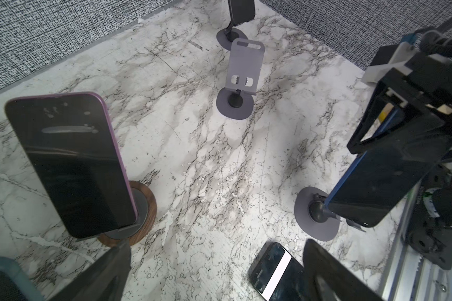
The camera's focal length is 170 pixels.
Prompt: For the shortest reach from an image edge to the dark round stand at (321, 226), should the arm enter from the left or right edge?
(A) left (B) right
Response: (B) right

Prompt: Suppose the image is cut in two down the middle and only the left piece is saved. Is the dark round stand at (321, 226) in the saved piece?
(A) yes (B) no
Response: (B) no

